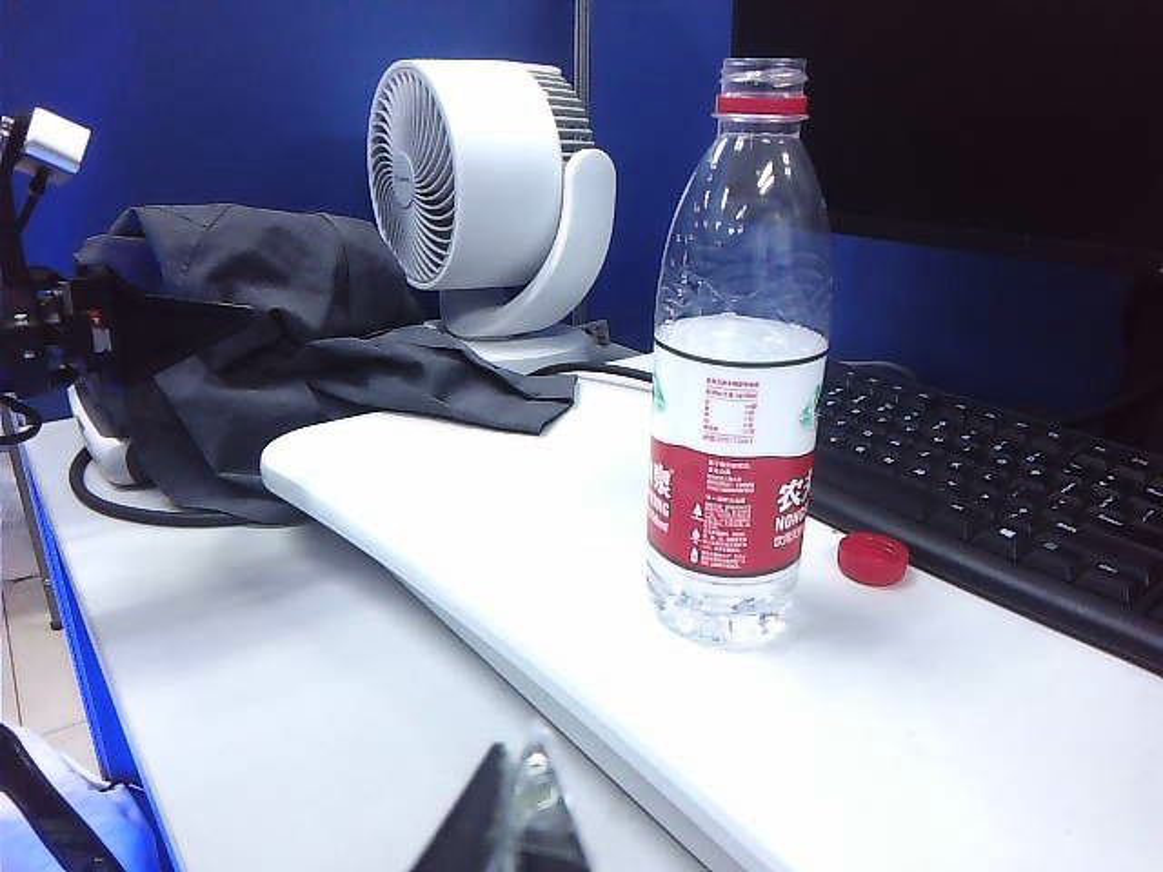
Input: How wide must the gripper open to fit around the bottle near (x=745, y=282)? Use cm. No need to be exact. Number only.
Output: 6
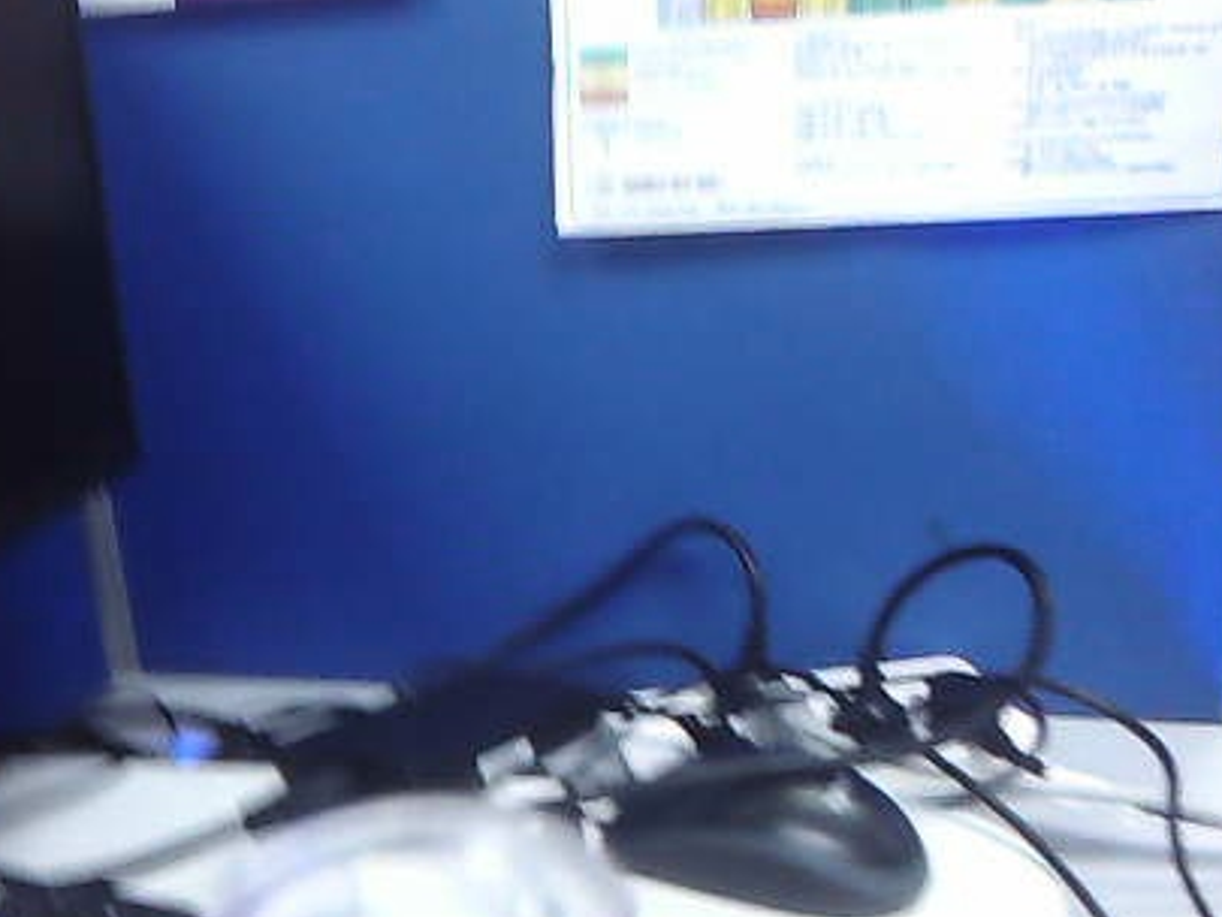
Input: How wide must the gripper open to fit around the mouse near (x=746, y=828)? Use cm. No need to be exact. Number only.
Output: 5
